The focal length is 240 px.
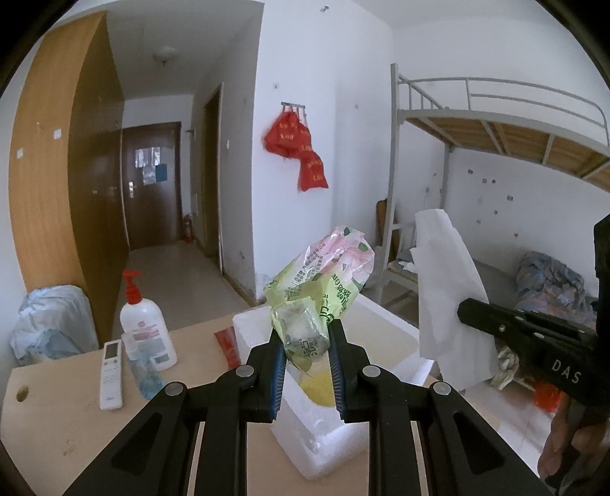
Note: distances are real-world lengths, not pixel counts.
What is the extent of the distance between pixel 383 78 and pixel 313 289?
8.613 ft

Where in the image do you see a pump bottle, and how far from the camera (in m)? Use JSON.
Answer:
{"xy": [147, 324], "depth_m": 0.306}

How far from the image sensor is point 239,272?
196.3cm

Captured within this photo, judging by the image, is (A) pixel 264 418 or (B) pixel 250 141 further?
(B) pixel 250 141

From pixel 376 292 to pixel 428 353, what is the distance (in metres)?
1.525

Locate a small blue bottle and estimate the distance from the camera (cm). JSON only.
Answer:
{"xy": [144, 376], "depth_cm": 26.7}

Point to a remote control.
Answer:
(111, 376)

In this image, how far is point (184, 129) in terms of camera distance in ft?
9.601

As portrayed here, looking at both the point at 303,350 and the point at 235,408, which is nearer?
the point at 235,408

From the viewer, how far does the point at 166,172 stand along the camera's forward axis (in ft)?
9.918

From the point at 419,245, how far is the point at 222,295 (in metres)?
2.063

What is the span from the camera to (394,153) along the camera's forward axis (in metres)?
1.231

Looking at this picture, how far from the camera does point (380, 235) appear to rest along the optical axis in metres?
2.388

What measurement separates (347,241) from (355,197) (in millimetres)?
2040

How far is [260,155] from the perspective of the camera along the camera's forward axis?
1.407m

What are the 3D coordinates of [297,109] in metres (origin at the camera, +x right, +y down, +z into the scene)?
(-0.061, -1.121, 1.414)

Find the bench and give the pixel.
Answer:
[57, 427]

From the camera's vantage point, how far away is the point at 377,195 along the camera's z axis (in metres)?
2.202

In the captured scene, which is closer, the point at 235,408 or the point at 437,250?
the point at 235,408

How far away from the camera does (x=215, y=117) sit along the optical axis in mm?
1994

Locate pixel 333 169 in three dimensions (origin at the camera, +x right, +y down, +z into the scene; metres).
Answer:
(0.222, -0.779, 1.793)
